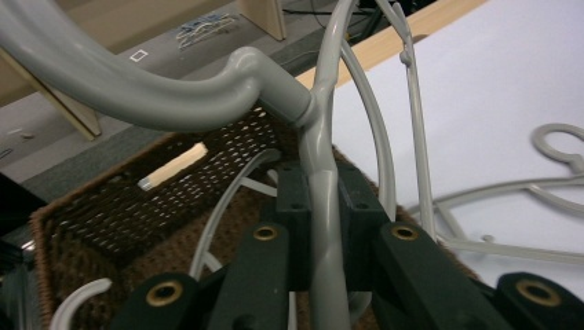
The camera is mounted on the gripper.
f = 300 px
(1) the depth at point (324, 178) (mm)? Leave out the unit.
Solution: 93
(2) Of point (199, 25) and point (255, 259), which sits deeper in the scene?
Solution: point (199, 25)
(3) Need the camera-distance difference: point (310, 43) minus point (234, 270). I need it in mm. Leave out the unit.
Solution: 1578
(4) Range to point (11, 85) (mm)? Leave out the unit.
Solution: 1154
